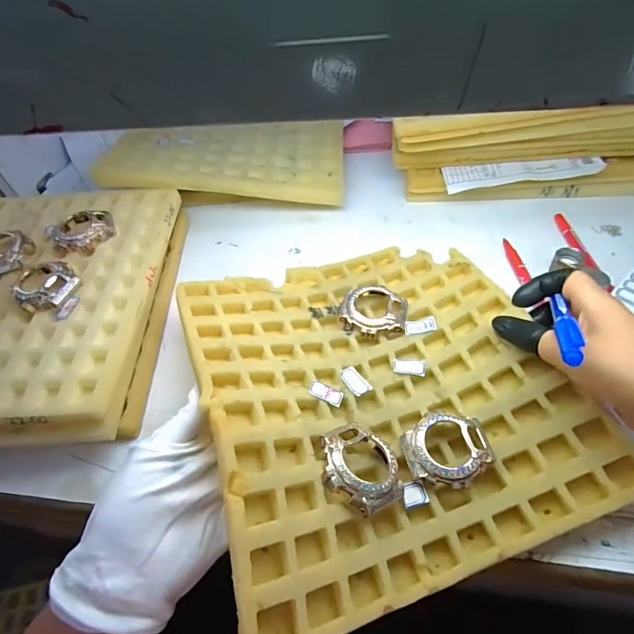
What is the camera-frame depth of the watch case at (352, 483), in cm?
24.9
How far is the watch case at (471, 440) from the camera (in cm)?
26.1
